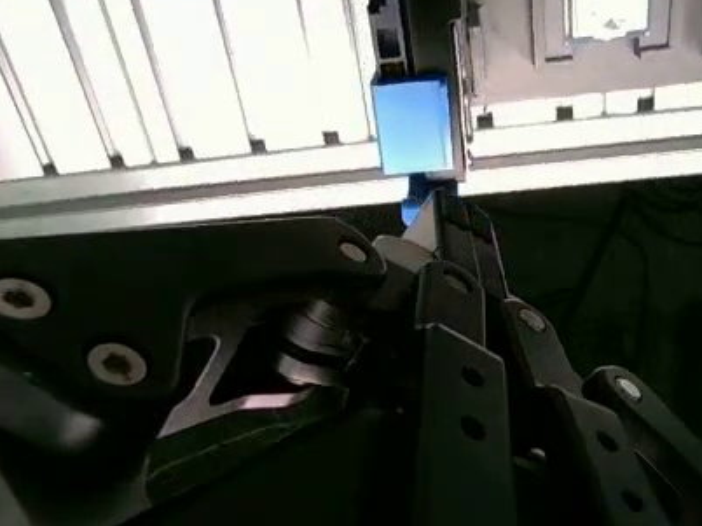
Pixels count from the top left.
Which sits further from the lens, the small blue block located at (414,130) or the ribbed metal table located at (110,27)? ribbed metal table
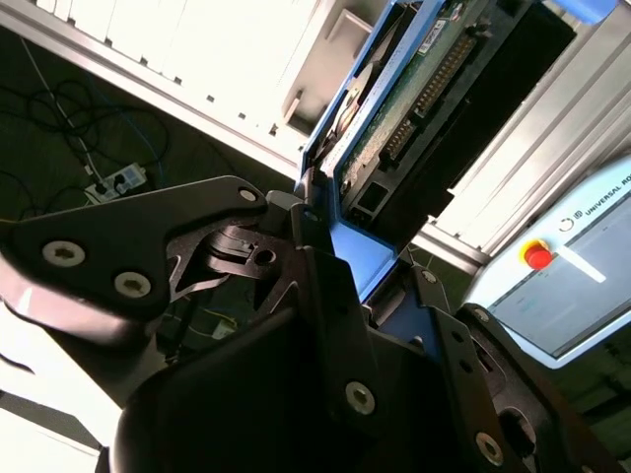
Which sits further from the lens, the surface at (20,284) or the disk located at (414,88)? disk located at (414,88)
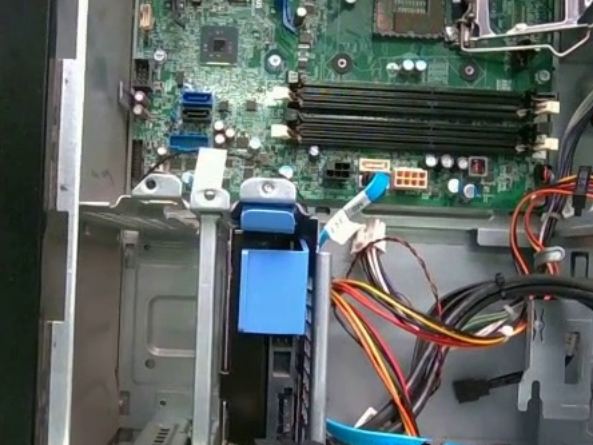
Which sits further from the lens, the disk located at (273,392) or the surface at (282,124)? surface at (282,124)
